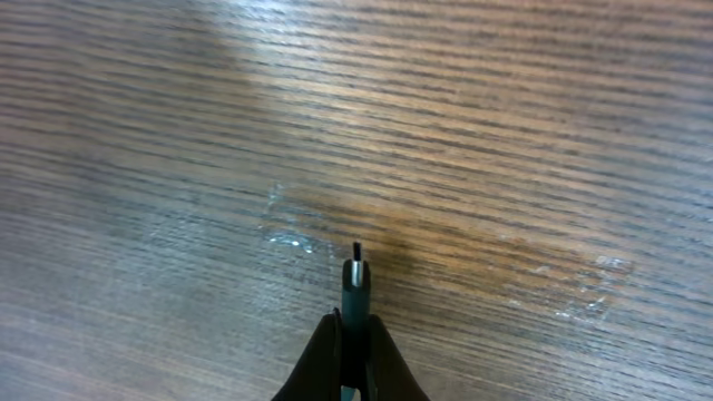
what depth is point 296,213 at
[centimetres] about 10 centimetres
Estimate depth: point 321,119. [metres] about 0.09 metres
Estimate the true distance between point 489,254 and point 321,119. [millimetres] about 53 millimetres
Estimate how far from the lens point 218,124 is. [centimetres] about 9 centimetres
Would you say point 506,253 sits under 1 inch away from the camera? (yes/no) no
